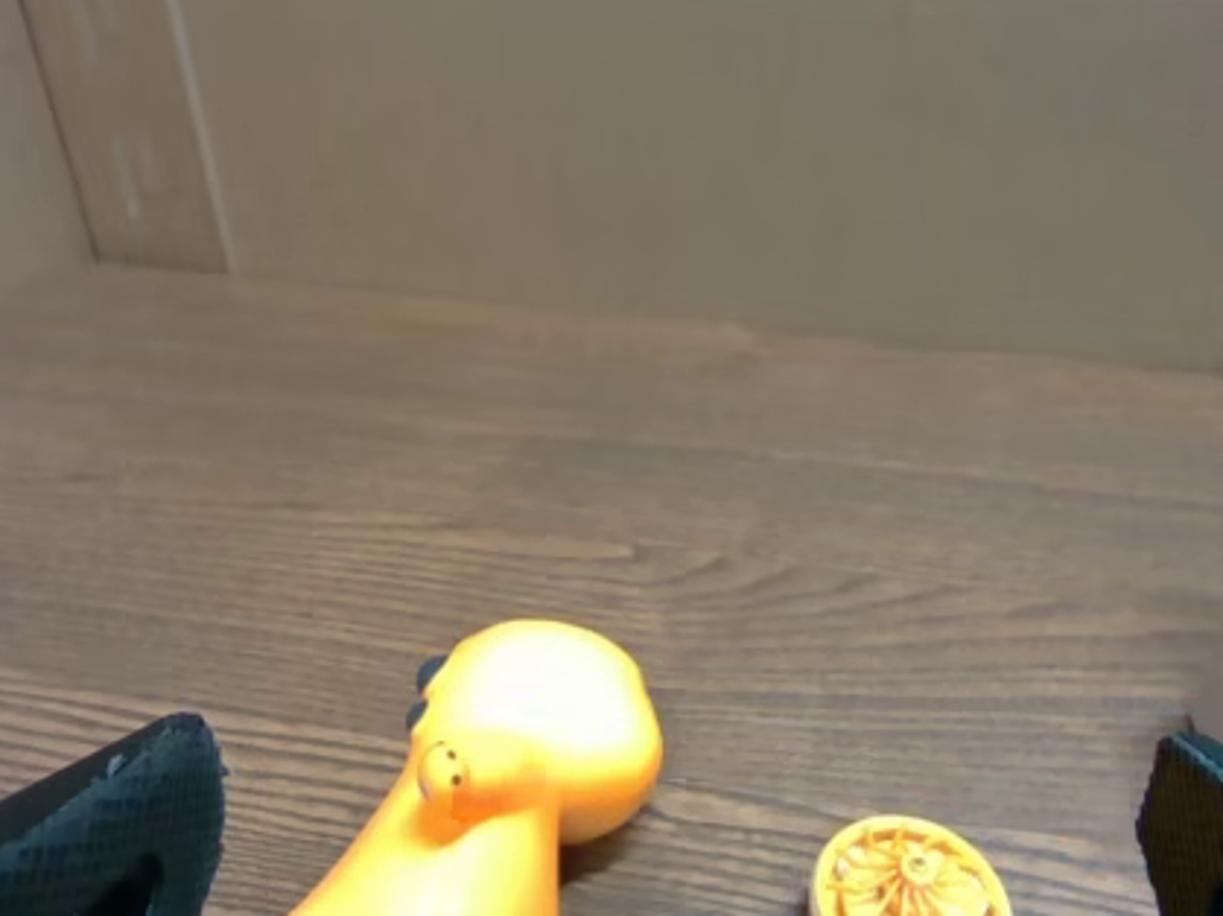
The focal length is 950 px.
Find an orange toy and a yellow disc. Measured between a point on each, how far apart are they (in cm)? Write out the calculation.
Orange toy: at (532, 757), depth ≈ 23.3 cm
Yellow disc: at (903, 888), depth ≈ 24.8 cm
Gap across the image ≈ 10.3 cm
Depth gap = 24.8 − 23.3 = 1.5 cm
Straight-line distance = √(gap across the image² + depth gap²) = √(10.3² + 1.5²) = 10.4 cm
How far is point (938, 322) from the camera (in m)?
0.599
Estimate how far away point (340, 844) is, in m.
0.278
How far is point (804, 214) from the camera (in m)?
0.578
